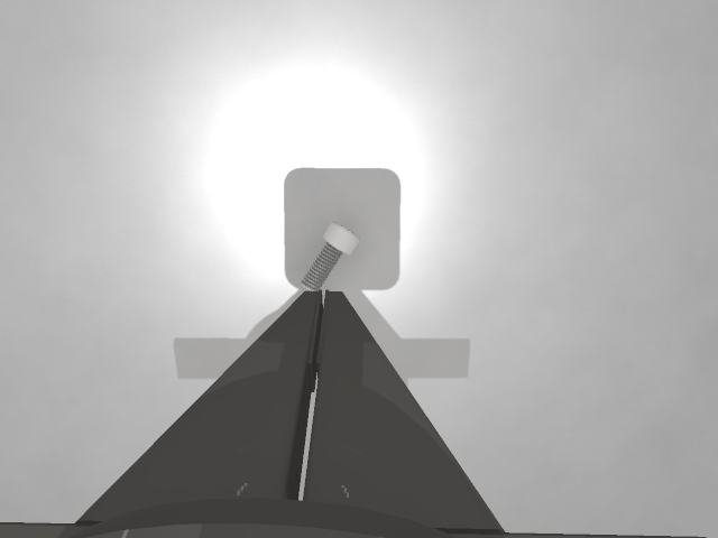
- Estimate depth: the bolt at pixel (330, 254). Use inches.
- 7.6 inches or so.
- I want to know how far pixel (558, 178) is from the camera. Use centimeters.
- 20.6 centimeters or so.
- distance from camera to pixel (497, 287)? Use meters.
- Its depth is about 0.212 meters.
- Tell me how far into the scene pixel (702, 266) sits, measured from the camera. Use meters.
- I'd estimate 0.219 meters.
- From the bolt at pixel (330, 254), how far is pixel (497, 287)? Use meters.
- roughly 0.087 meters
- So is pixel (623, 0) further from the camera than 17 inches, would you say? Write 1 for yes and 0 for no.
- 0
